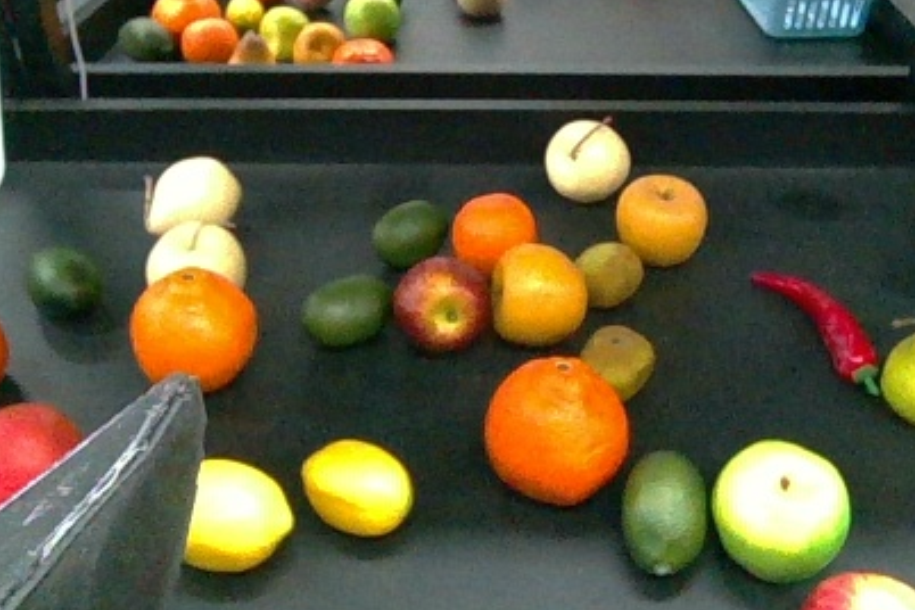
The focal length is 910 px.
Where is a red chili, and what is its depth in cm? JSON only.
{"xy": [838, 328], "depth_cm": 73.5}
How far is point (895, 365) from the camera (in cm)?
66.8
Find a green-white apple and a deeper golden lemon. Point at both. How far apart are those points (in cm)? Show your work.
Green-white apple: pixel (781, 510), depth ≈ 53.9 cm
Deeper golden lemon: pixel (358, 485), depth ≈ 58.4 cm
Offset in the image plane ≈ 25.9 cm
Depth offset = 58.4 − 53.9 = 4.5 cm
Total distance = √(offset in the image plane² + depth offset²) = √(25.9² + 4.5²) = 26.3 cm
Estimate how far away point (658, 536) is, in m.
0.55
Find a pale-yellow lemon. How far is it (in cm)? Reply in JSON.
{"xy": [237, 515], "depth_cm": 55.7}
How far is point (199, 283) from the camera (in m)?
0.70
